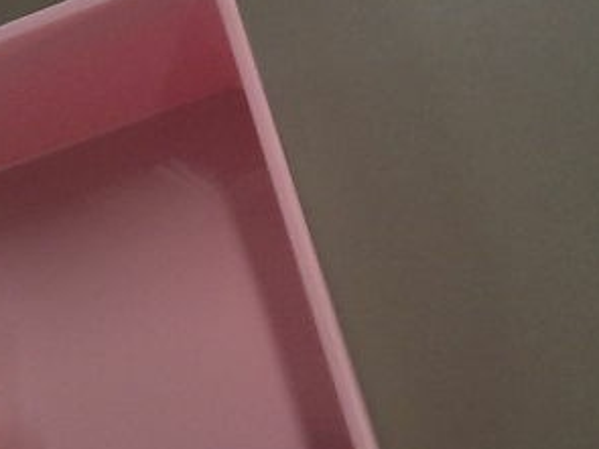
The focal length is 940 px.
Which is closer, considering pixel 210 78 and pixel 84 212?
pixel 210 78

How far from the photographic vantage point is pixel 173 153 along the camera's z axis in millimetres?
338

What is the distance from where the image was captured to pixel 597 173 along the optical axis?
321mm

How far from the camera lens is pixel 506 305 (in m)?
0.322

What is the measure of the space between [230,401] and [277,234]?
0.059m

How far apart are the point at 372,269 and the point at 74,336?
0.109 meters

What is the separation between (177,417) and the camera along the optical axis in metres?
0.332

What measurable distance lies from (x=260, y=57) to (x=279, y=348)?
0.103m

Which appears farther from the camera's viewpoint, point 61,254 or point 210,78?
point 61,254

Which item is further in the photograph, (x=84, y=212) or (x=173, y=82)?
(x=84, y=212)

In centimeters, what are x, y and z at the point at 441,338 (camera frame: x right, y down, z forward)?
(4.6, 3.7, 32.3)

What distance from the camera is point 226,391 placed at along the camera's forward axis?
1.084 ft

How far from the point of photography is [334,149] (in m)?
0.332

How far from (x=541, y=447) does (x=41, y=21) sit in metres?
0.205

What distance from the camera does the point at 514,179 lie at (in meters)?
0.324

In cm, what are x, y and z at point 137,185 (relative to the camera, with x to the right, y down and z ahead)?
(-5.9, -1.4, 33.9)

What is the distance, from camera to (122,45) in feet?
0.884

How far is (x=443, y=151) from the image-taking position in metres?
0.327

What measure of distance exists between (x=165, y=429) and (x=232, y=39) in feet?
0.512

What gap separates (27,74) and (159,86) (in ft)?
0.187

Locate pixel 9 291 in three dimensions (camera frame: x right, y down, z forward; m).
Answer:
(-0.107, 0.025, 0.342)
